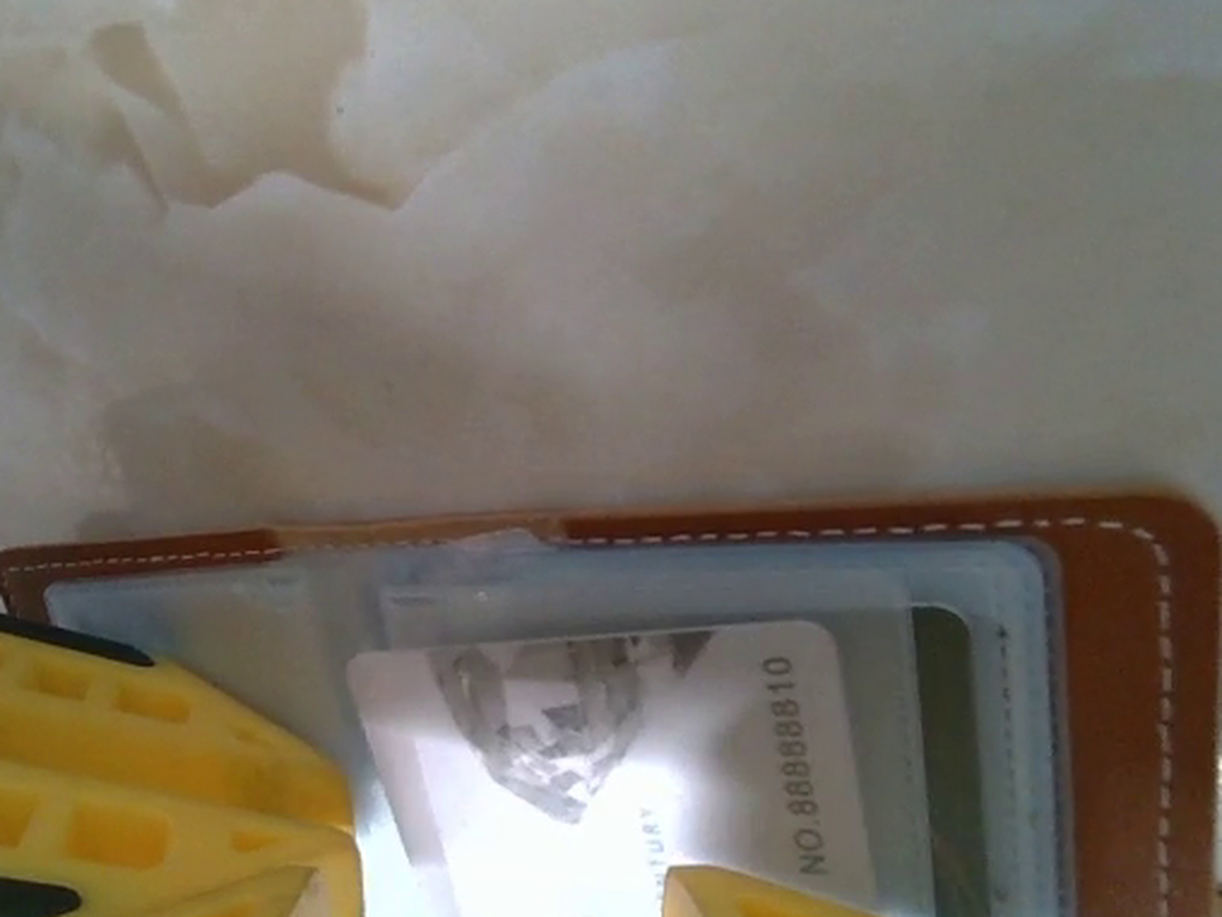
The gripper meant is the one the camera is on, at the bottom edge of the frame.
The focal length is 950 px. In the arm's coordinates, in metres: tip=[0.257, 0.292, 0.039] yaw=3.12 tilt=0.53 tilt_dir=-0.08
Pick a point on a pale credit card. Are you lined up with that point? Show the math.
Pale credit card: pixel (684, 737)
Where the gripper would land: (570, 815)
Offset right in the image ~ 0.011 m
Offset up in the image ~ 0.013 m
Image right, in the arm's axes = (cos(yaw), sin(yaw)) = (cos(3.12), sin(3.12)) = (-1.000, 0.022)
Image up, in the arm's axes = (-sin(yaw), cos(yaw)) = (-0.022, -1.000)
Move = offset right * image right + offset up * image up = 0.011 * (-1.000, 0.022) + 0.013 * (-0.022, -1.000) = (-0.011, -0.013) m
Target = tip + move = (0.257, 0.292) + (-0.011, -0.013) = (0.246, 0.279) m
Distance to move = sqrt((-0.011)**2 + (-0.013)**2) = 0.017 m
Lined up (within 0.02 m)? 0.017 < 0.02, so yes
